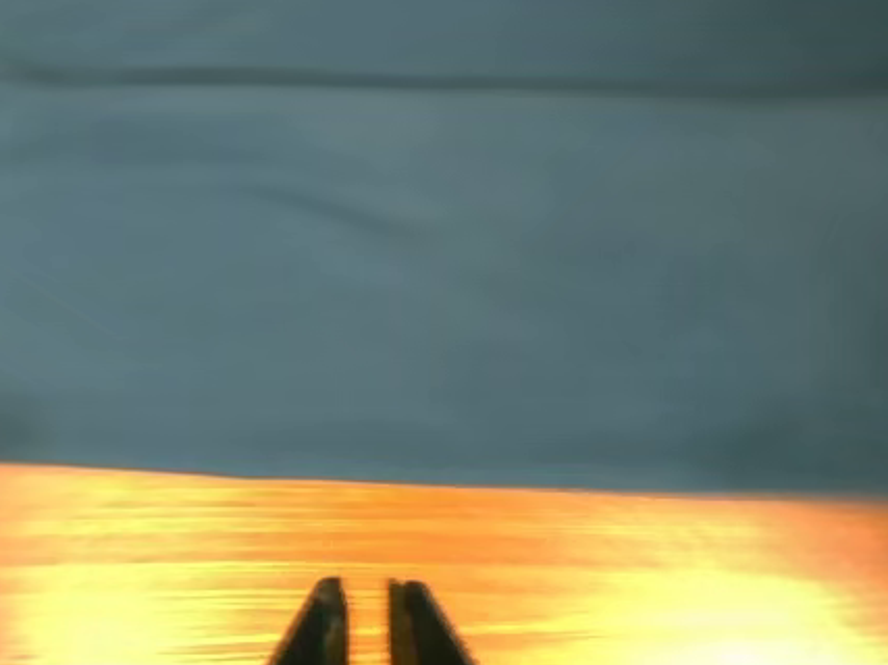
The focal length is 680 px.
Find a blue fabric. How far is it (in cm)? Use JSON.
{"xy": [335, 279], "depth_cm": 28.9}
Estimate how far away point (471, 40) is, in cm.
28.4
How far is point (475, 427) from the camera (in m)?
0.29
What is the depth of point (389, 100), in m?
0.28
